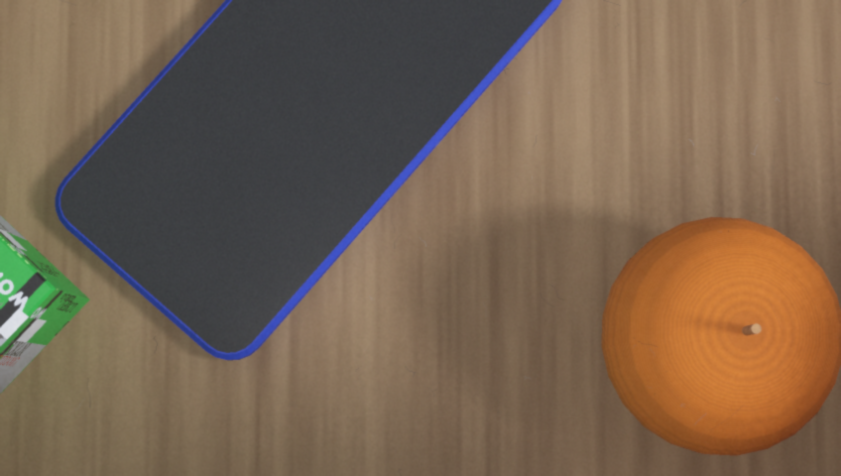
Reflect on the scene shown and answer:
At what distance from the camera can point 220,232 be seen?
1.393ft

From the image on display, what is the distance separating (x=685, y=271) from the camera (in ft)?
1.24

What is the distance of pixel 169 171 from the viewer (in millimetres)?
426

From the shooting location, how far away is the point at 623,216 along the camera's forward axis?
435 mm

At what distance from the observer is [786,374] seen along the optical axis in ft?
1.22

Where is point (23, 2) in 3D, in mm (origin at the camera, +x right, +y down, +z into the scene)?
(-120, -71, 440)

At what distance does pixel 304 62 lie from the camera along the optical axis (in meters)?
0.43

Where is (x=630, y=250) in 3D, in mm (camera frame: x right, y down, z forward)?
(62, 4, 434)

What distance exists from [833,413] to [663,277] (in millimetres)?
86

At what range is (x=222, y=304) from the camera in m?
0.42

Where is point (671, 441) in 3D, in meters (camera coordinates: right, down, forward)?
(0.068, 0.055, 0.393)

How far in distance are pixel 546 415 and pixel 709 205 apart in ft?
0.26

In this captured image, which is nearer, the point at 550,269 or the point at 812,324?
the point at 812,324

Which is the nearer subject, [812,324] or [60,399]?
[812,324]

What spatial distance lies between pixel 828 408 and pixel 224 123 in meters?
0.20

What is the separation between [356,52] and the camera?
1.414 feet

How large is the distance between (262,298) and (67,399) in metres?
0.07

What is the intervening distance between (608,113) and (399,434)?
0.12m

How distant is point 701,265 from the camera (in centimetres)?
37.8

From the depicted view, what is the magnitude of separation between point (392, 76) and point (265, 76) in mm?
37
